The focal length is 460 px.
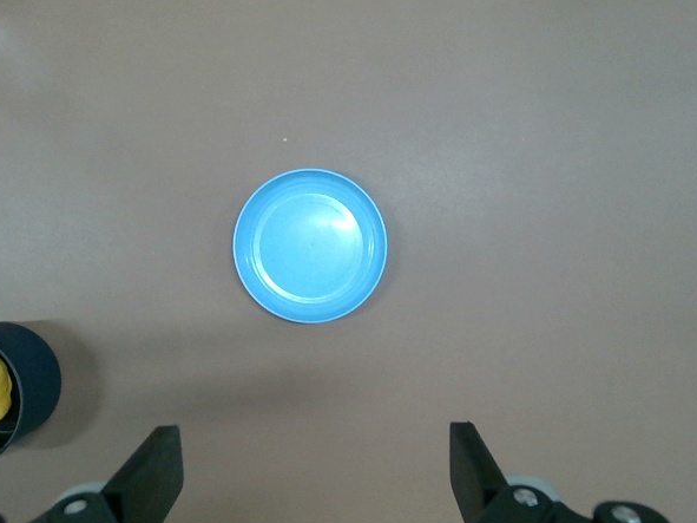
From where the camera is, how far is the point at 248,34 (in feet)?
1.949

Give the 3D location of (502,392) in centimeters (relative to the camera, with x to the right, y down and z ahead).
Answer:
(20.8, 17.7, 61.3)

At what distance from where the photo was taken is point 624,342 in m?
0.612

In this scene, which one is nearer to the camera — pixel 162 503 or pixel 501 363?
pixel 162 503

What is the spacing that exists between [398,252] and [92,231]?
1.335 feet

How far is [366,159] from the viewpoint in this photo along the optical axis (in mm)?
601

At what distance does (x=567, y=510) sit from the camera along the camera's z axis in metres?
0.107

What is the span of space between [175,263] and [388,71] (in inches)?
14.90

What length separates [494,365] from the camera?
612mm

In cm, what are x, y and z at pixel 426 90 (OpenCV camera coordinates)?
(10.2, -22.4, 59.8)

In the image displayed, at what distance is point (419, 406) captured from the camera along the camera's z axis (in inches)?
24.12

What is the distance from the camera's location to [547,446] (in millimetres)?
616

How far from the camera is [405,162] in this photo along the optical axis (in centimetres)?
60.1

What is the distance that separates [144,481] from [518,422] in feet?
1.940

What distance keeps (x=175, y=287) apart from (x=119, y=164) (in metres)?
0.178

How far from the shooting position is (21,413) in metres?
0.535

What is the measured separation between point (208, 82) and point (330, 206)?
229mm

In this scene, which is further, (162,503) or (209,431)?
(209,431)

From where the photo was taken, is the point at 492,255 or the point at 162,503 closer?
the point at 162,503

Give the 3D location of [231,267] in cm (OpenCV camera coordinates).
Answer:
(-15.5, 0.8, 60.5)

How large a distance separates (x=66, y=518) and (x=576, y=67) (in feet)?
2.266
